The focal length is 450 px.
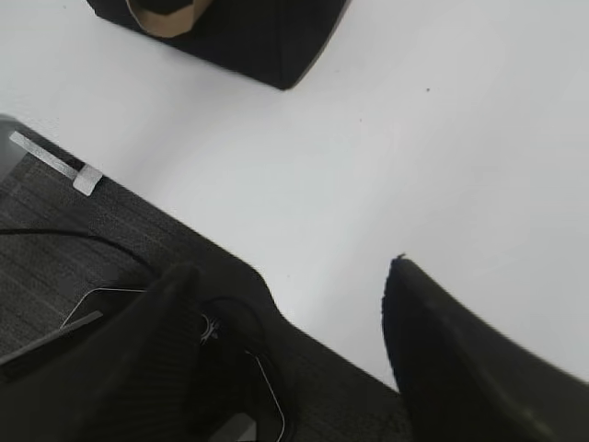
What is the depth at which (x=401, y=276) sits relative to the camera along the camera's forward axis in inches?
4.16

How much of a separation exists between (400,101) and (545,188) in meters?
0.150

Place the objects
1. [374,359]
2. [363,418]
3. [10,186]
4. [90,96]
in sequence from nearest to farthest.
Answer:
[374,359] → [90,96] → [363,418] → [10,186]

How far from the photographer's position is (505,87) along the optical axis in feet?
1.408

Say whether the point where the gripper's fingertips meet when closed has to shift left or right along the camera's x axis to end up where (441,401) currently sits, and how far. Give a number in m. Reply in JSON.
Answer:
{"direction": "right", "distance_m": 0.028}

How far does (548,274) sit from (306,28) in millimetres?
297

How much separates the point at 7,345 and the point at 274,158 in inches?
43.27

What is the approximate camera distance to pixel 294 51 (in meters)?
0.405

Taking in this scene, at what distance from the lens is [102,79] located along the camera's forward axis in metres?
0.467

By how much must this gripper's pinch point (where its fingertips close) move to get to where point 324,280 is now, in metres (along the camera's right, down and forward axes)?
(0.026, 0.043, 0.283)

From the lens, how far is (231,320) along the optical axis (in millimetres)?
1129

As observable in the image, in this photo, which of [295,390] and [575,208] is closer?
[575,208]

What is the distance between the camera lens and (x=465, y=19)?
448mm

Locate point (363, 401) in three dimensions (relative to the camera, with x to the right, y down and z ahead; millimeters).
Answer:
(155, 461, 1059)

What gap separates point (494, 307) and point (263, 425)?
2.777 feet

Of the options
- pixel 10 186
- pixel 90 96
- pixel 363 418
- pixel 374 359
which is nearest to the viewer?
pixel 374 359

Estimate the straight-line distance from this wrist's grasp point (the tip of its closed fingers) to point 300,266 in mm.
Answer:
290

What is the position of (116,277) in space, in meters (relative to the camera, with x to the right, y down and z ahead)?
(-0.466, 0.190, 1.176)

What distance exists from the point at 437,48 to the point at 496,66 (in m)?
0.058

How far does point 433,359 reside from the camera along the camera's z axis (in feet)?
0.285

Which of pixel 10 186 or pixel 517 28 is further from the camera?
pixel 10 186

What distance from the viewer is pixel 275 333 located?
3.657ft

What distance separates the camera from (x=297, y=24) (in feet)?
1.265

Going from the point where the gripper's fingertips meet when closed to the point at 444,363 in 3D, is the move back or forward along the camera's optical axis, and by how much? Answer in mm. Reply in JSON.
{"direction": "back", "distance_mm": 40}

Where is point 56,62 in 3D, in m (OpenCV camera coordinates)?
(-0.251, -0.148, 0.476)

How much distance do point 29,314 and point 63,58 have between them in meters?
0.940

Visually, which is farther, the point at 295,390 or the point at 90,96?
the point at 295,390
